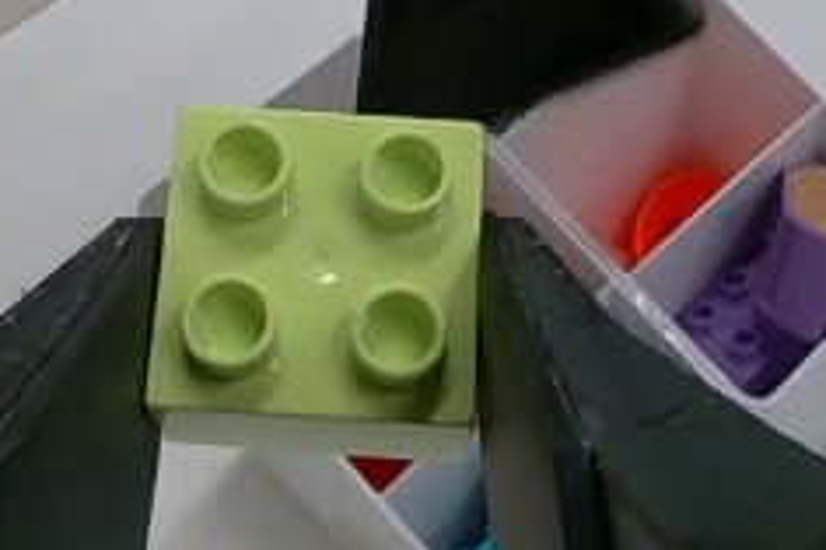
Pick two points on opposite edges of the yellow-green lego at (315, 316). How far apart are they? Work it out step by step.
True size: about 3.4 cm
Edges: (306, 449), (331, 110)
Size in pixels = sqrt((331 - 306)^2 + (449 - 110)^2) = 340 px
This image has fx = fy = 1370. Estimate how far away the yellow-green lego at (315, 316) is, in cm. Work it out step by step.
Distance = focal length * true size / size in pixels = 1370 * 3.4 / 340 = 13.7 cm
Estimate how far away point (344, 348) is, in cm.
13.0
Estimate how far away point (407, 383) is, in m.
0.127
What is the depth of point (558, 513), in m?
0.083
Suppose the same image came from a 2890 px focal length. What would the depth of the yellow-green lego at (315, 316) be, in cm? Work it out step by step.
Distance = focal length * true size / size in pixels = 2890 * 3.4 / 340 = 28.9 cm
